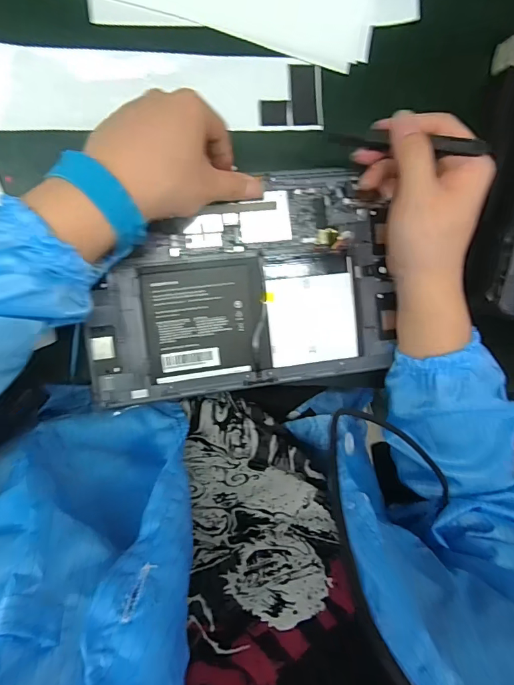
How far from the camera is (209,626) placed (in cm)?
19.4

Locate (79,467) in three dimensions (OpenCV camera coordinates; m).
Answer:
(-0.117, 0.083, 0.274)

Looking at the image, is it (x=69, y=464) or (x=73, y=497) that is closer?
(x=73, y=497)

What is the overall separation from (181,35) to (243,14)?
0.195 ft

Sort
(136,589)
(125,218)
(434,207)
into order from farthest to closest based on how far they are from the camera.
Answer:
(434,207)
(125,218)
(136,589)

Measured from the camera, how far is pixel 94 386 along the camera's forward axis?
1.032 feet

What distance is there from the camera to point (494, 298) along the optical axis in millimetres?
337

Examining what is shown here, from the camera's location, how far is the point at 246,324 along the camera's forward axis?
33.3cm

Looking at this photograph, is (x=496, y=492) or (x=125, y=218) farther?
(x=496, y=492)

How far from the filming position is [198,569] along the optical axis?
23.1cm

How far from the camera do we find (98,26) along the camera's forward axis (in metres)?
0.321

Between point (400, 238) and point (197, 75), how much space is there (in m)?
0.213

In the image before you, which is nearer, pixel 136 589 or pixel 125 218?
pixel 136 589

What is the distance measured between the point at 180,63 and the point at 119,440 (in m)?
0.303

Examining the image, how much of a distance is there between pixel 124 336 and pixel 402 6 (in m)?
0.359

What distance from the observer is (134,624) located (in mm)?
164

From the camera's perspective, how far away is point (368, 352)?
0.354m

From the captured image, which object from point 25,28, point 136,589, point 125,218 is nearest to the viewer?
point 136,589

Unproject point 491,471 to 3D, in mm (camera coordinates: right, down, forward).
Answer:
(188, 103, 333)

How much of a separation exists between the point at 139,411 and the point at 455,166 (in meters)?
0.295

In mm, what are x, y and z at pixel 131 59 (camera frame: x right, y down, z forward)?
(-99, -224, 329)

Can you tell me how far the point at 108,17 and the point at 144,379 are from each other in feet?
0.923

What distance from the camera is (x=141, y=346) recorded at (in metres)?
0.321
